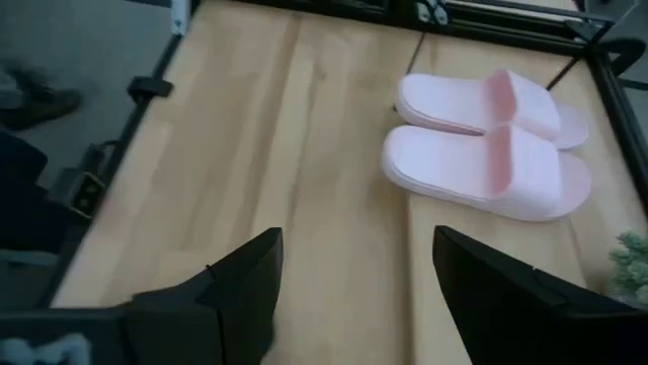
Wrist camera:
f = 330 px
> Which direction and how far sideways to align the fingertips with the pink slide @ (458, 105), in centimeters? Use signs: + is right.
+16.0
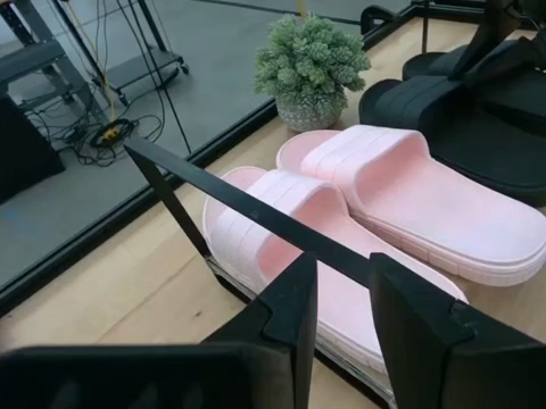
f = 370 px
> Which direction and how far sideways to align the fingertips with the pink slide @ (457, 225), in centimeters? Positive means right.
+9.9
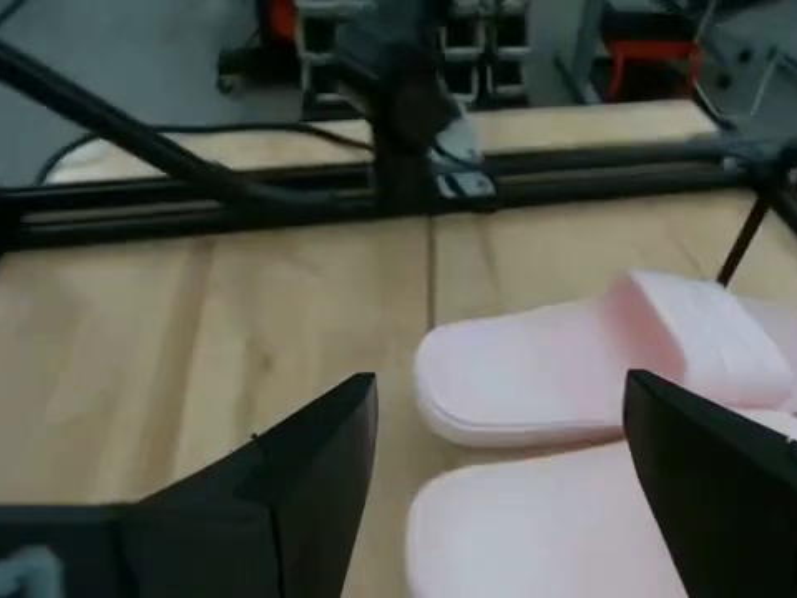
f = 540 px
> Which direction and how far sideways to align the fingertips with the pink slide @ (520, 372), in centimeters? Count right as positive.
+3.0
